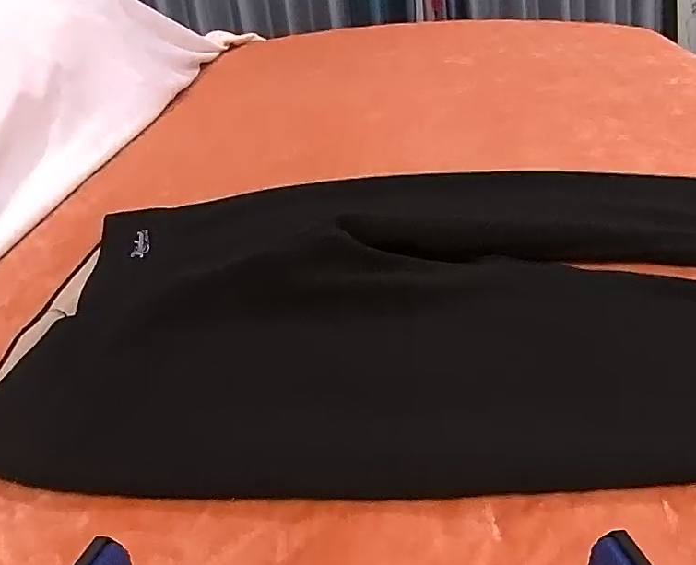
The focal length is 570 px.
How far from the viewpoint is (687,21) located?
1850mm

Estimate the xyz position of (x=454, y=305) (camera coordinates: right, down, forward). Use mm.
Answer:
(68, 14, 365)

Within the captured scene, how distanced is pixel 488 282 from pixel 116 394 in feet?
0.84

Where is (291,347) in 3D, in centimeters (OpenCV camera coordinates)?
(-3.5, 4.0, 35.2)

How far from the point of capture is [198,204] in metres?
0.57

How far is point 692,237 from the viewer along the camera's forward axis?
40.1 cm

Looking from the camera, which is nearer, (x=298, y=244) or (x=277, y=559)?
(x=277, y=559)

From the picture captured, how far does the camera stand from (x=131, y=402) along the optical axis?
0.33 m

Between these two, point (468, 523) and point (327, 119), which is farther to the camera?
point (327, 119)

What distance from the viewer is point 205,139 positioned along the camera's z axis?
0.80 metres

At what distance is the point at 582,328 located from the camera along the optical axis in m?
0.33

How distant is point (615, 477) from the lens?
0.25 metres

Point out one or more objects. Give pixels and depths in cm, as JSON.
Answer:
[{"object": "black pants", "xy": [359, 355], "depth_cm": 33.9}, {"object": "bed", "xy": [452, 115], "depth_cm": 74.7}]

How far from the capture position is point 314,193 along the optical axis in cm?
52.5

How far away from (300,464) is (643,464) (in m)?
0.17

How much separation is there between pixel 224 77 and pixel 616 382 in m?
1.12

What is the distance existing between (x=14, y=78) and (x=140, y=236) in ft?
1.40

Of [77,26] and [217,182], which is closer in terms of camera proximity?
[217,182]
